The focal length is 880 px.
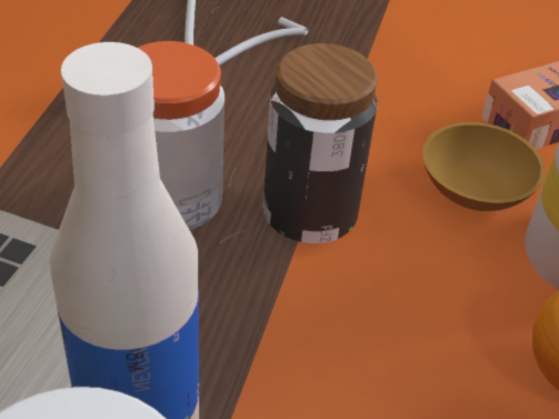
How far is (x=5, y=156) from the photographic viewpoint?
60.2 centimetres

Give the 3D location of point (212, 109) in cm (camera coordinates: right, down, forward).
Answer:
(-3.9, -5.8, 50.7)

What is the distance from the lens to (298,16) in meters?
0.750

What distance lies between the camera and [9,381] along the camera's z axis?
1.503 ft

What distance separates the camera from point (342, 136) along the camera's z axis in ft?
1.617

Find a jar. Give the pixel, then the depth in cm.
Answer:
(318, 141), 49.4 cm

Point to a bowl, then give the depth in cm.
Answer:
(482, 166), 61.8 cm

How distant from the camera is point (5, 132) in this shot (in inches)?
24.39

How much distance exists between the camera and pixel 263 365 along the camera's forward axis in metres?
0.491

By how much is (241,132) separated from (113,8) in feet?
0.639

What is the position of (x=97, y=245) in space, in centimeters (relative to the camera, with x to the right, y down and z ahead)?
(-6.8, 1.3, 32.5)

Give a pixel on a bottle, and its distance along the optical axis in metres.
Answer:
[125,246], 0.325 metres

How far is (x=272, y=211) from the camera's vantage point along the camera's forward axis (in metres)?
0.550

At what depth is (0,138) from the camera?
615 millimetres
